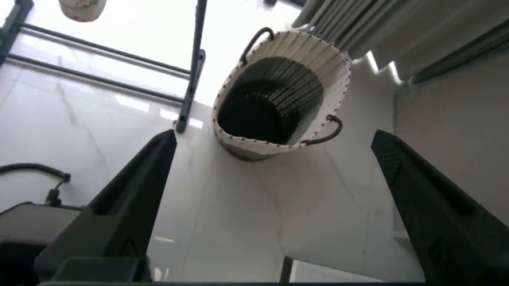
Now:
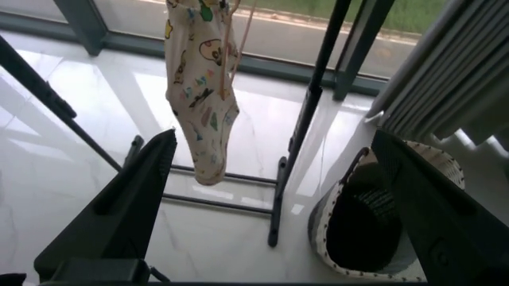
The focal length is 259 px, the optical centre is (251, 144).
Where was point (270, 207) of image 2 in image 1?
[182, 96]
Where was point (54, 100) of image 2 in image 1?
out of view
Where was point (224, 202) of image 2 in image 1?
[133, 85]
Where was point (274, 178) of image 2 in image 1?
[188, 68]
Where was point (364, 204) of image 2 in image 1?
[272, 104]
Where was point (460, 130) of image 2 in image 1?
[369, 53]
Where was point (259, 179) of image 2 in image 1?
[173, 68]
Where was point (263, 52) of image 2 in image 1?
out of view
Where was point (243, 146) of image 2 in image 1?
[160, 32]
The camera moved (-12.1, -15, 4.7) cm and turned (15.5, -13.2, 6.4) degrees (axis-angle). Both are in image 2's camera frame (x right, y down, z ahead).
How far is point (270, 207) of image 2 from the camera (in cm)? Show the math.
In image 1: (182, 96)
Lens distortion: small
Corrected for the turn = (182, 96) rotated by (-15.5, 13.2, -6.4) degrees = (243, 172)
Shift in y = 172 - 207 = -35 px
Pixels from centre = 172 - 144 = 28 px
Depth = (focal length · move down - pixels from centre · move ahead) / shift = (259 · (-15) - 28 · 4.7) / (-35) = (-3885 - 131.6) / (-35) = -4016.6 / (-35) = 114.8 cm
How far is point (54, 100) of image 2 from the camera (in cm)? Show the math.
In image 1: out of view, so can't triangulate
Depth ≈ 73.1 cm
